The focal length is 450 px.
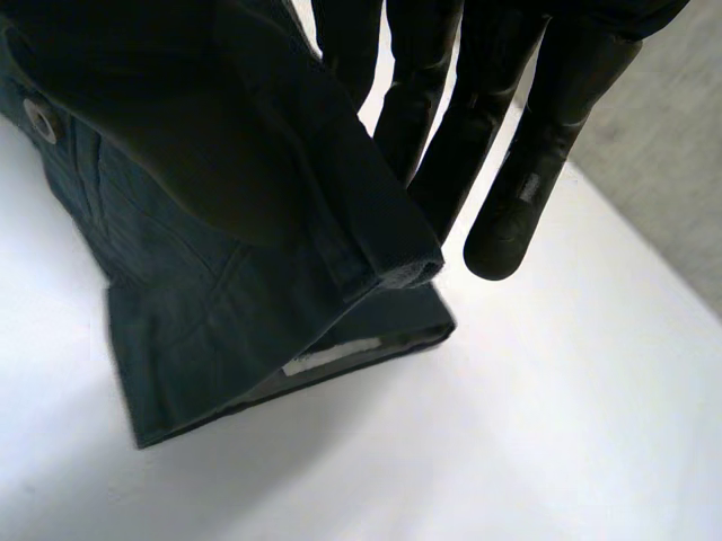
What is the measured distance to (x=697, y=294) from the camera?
663 mm

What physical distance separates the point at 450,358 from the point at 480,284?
0.095 meters

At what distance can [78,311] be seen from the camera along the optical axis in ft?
0.736

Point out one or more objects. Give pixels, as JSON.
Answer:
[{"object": "waistband", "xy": [372, 225]}]

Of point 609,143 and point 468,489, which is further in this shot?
point 609,143

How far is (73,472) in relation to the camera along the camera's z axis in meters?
0.186

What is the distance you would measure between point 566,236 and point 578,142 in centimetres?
25.4

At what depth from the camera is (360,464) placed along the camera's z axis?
0.808ft

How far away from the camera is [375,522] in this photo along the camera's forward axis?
0.763 ft

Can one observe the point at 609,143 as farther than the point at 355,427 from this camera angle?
Yes

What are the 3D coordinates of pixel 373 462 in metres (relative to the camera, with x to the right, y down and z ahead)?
(0.010, 0.111, 0.251)

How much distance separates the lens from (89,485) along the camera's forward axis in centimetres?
18.5

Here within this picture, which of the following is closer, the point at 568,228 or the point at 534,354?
the point at 534,354

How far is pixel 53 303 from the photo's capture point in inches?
8.70

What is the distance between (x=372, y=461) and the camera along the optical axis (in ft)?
0.825

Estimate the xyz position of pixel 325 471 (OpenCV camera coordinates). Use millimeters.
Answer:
(-17, 109, 235)

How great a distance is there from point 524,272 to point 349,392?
249 millimetres

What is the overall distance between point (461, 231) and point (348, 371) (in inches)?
8.28
